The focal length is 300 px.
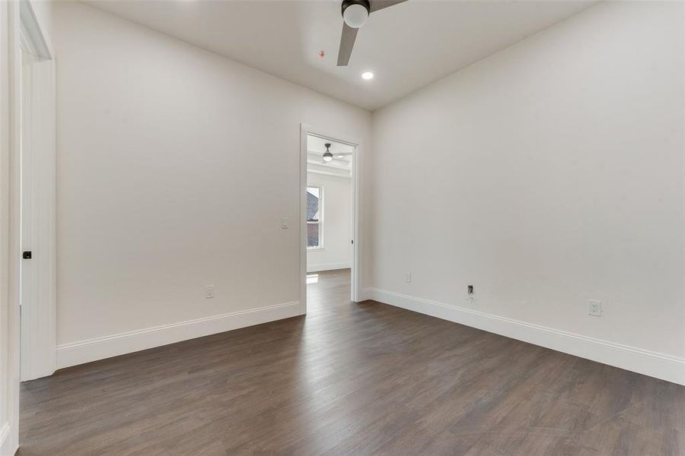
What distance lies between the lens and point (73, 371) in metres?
2.22

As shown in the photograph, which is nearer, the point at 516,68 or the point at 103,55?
the point at 103,55

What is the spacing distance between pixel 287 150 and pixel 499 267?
269 cm

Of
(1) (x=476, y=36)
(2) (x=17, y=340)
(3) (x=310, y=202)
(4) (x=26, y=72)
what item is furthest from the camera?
(3) (x=310, y=202)

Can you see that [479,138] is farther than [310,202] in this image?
No

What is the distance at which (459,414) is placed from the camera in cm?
173

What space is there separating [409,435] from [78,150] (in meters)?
3.09

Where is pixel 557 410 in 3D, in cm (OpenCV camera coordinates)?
(129, 109, 178)

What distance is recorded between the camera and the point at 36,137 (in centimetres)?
213

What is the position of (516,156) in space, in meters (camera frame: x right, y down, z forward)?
(1.71, -0.70, 2.92)

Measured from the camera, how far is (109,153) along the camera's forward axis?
2486 mm

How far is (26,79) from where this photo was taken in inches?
83.2

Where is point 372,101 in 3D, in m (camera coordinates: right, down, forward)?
(0.42, -1.77, 4.16)

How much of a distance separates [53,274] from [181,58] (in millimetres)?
2174

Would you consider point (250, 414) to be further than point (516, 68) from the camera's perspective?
No

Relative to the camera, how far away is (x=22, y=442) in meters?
1.49

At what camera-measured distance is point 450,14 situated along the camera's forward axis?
246 centimetres

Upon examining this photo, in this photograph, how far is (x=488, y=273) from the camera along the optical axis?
3.14 metres

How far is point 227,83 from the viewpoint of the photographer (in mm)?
3146

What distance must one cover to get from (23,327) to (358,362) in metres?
2.44

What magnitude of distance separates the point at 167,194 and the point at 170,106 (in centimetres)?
83

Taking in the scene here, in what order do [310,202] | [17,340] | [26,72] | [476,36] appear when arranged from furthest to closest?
1. [310,202]
2. [476,36]
3. [26,72]
4. [17,340]

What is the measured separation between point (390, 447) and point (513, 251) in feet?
7.34
